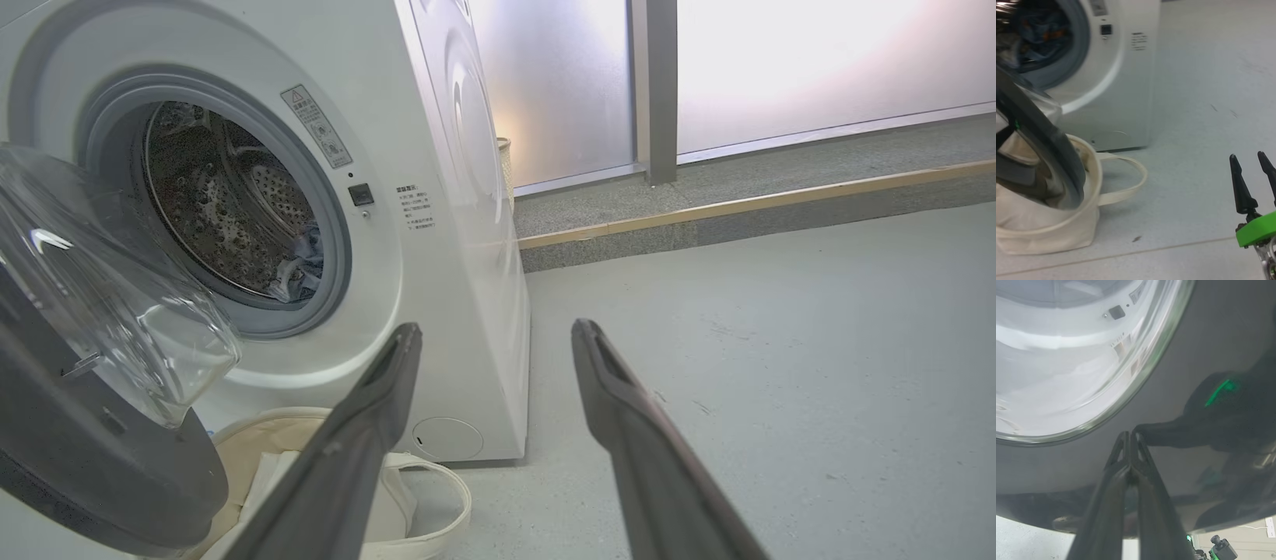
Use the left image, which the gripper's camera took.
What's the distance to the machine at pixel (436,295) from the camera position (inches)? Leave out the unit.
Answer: 18.0
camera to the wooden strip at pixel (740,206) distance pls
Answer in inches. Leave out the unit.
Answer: 40.6
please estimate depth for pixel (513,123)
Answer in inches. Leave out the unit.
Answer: 50.9
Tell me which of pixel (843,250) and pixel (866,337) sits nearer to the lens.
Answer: pixel (866,337)
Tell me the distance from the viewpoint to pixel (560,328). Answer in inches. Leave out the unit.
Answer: 36.0
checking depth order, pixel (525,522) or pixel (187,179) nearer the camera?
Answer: pixel (525,522)
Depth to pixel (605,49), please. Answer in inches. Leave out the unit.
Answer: 45.7
